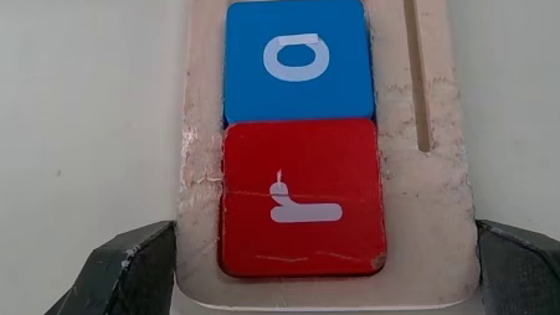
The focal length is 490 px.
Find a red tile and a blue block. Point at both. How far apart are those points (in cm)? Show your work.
Red tile: at (302, 212), depth: about 9.2 cm
Blue block: at (297, 56), depth: about 10.3 cm
Gap across the image: about 3.3 cm
Depth gap = 10.3 - 9.2 = 1.1 cm
Distance = sqrt(gap across the image^2 + depth gap^2) = sqrt(3.3^2 + 1.1^2) = 3.5 cm
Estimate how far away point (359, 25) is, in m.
0.106
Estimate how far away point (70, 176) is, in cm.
10.5
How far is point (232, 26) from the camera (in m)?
0.105
